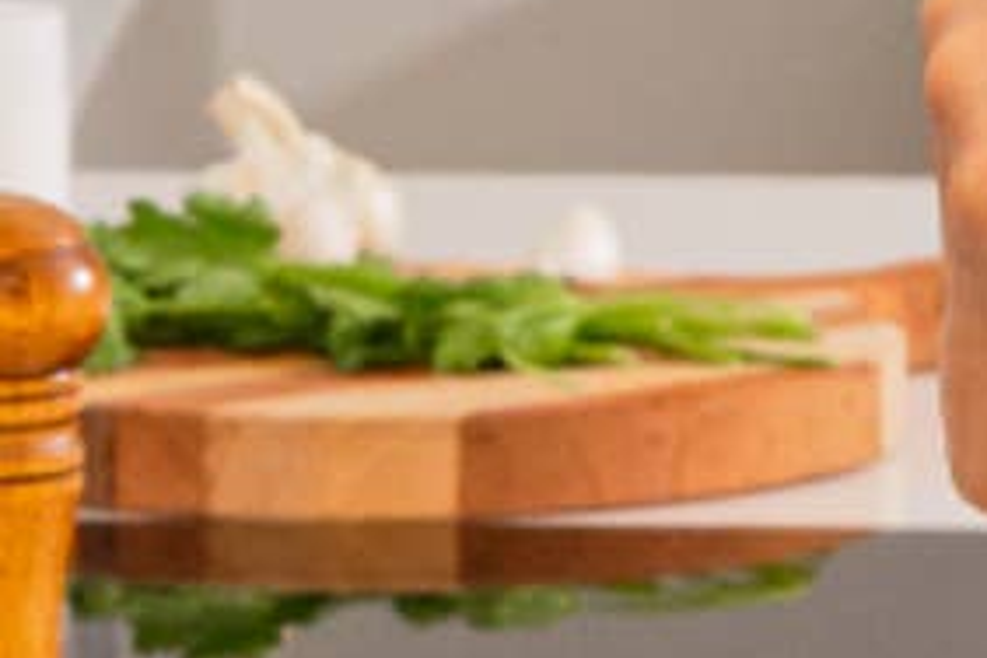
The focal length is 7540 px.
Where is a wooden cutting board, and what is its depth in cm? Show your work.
Position in the image: (509, 421)
Opposite edges: (89, 463), (929, 358)
Apparent size = sqrt((929 - 89)^2 + (463 - 358)^2) = 847 px
True size ≈ 22.4 cm
Depth = focal length * true size / apparent size = 7540 * 22.4 / 847 = 199.4 cm
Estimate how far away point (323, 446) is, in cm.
197.4
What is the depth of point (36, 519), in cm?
137.0
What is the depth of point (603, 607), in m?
1.910
